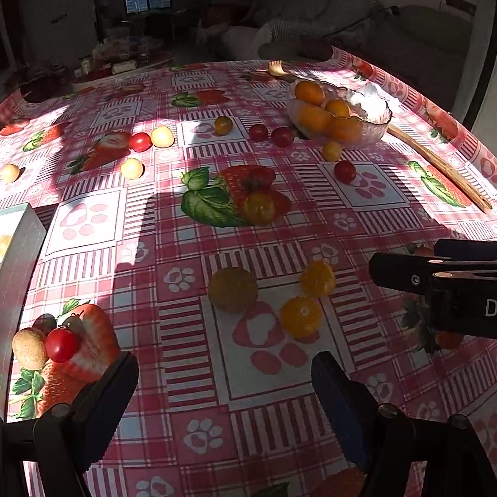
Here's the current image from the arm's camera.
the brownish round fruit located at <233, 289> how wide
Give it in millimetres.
Something like 26 mm.
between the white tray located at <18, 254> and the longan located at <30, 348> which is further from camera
It would be the white tray.
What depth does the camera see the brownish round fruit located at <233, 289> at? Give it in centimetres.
14.0 cm, roughly.
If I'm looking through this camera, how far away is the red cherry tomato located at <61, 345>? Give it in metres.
That's 0.129 m.
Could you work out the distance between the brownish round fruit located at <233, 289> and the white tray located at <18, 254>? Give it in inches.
~6.1 in
